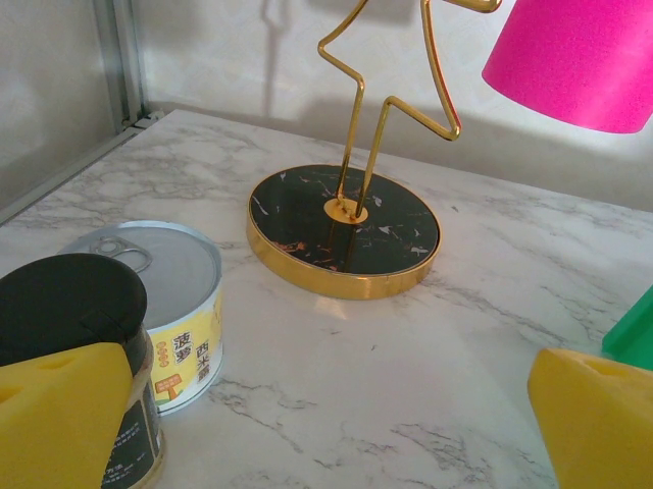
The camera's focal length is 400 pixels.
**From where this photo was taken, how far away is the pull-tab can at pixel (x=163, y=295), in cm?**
16.9

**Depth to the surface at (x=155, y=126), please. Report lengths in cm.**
43.1

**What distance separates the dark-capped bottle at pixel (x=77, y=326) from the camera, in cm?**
10.4

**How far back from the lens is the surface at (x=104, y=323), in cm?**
10.7

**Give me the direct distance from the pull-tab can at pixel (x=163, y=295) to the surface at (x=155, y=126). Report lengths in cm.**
32.3

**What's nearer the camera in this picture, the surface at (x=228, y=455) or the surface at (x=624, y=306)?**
surface at (x=228, y=455)

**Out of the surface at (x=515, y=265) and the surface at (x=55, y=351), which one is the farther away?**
surface at (x=515, y=265)

